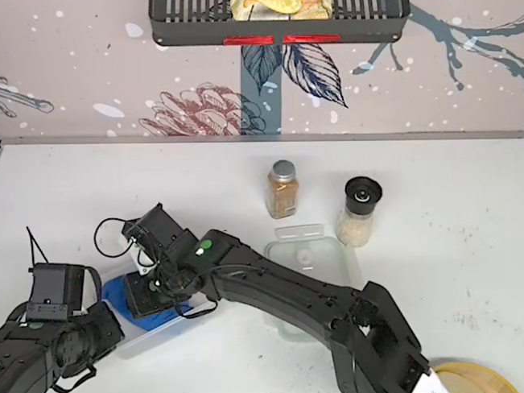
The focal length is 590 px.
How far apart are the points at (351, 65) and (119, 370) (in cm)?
71.9
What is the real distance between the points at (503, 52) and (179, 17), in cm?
65.0
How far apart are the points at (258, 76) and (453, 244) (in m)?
0.495
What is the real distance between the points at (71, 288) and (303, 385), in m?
0.394
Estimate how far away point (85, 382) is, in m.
0.725
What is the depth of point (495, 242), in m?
1.073
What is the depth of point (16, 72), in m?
1.160
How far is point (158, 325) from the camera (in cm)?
88.1
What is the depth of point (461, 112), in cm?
123.8
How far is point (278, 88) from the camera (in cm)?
120.2
